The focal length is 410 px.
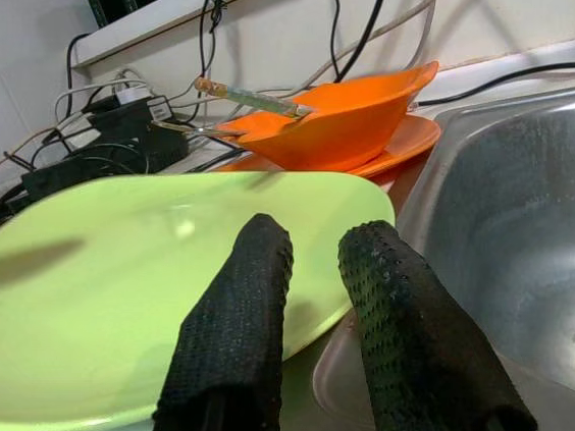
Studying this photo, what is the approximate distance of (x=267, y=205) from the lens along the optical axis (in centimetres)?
27.3

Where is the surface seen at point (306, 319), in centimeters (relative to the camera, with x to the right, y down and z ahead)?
(0.7, 3.9, 15.3)

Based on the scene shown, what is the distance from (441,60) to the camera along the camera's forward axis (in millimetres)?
489

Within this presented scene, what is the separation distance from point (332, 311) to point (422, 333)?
8.9cm

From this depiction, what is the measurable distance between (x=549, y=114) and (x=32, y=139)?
0.729 m

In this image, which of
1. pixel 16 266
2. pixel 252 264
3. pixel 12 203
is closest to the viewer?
pixel 252 264

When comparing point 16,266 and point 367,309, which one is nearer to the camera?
point 367,309

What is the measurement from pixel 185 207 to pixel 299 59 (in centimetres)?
35.8

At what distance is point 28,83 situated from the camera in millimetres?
708

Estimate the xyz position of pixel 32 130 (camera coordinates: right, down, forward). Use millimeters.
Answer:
(-442, -146, 704)

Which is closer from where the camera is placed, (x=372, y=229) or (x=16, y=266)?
(x=372, y=229)

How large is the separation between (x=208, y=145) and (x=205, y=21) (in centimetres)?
18.7

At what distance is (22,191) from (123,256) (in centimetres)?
37.0

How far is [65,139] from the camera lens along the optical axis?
625 mm

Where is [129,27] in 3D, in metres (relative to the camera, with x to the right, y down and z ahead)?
(-0.262, -0.313, 0.671)

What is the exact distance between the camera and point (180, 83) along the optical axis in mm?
689

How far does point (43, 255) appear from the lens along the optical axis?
8.91 inches

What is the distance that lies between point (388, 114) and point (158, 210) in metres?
0.178

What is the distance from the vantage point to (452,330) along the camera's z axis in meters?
0.065

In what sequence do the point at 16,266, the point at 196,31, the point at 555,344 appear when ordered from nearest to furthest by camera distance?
the point at 16,266, the point at 555,344, the point at 196,31

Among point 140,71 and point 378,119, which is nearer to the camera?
point 378,119

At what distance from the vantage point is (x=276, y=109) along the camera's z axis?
24.6 centimetres

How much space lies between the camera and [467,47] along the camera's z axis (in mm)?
470
